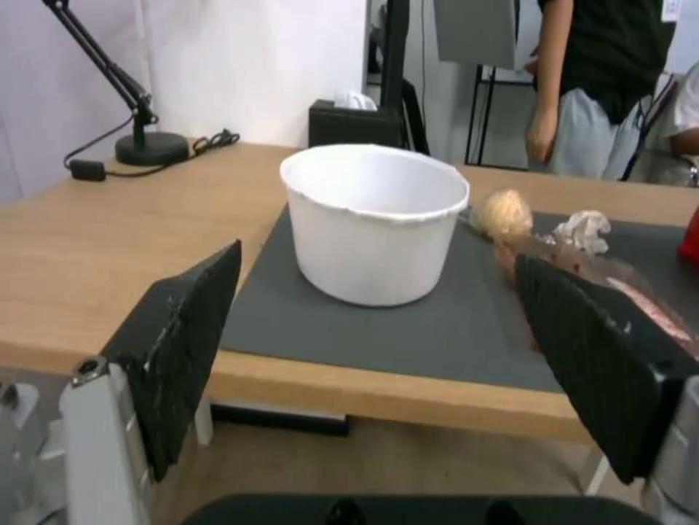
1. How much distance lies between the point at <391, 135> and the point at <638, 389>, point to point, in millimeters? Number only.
740
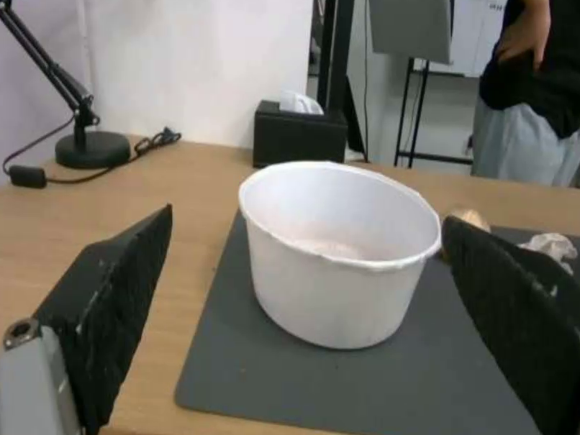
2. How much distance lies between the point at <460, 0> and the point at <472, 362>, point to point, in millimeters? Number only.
2845
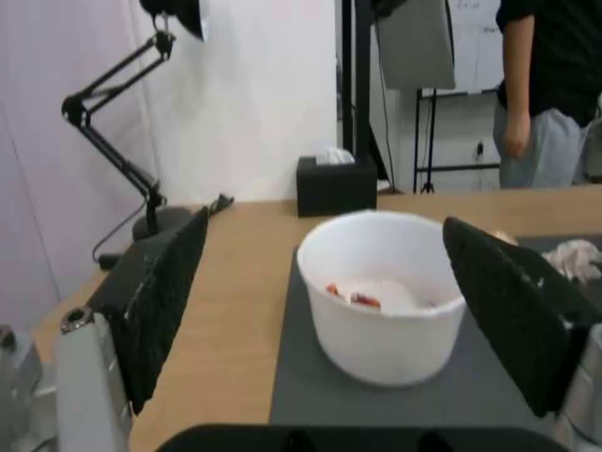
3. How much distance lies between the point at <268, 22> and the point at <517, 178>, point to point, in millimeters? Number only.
1065
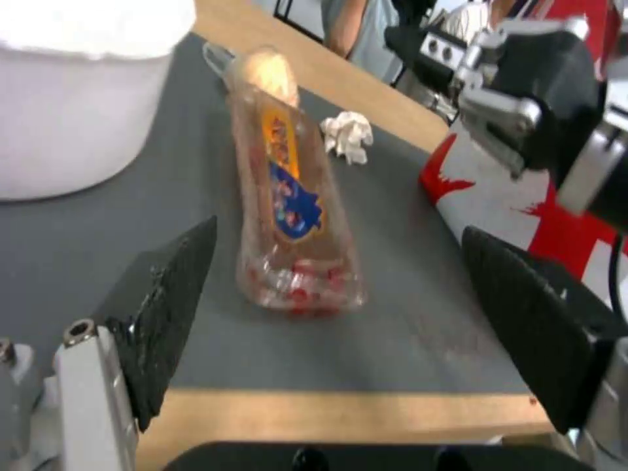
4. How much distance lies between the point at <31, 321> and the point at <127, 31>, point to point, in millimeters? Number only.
200
